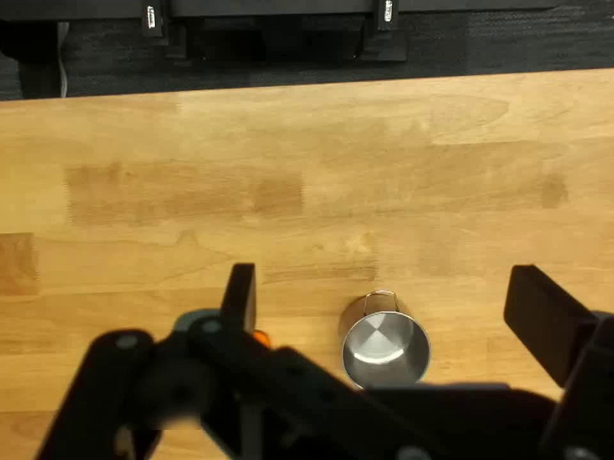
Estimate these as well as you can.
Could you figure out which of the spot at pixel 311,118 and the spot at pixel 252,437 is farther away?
The spot at pixel 311,118
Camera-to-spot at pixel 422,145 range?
51.6 centimeters
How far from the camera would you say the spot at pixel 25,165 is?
51.8 centimeters
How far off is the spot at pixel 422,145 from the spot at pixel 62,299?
45.3 centimeters
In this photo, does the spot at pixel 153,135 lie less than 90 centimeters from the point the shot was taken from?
Yes
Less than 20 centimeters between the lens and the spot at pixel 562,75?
No
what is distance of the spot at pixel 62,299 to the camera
55.1 centimeters
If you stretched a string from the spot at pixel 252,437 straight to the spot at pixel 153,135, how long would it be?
46.7 centimeters
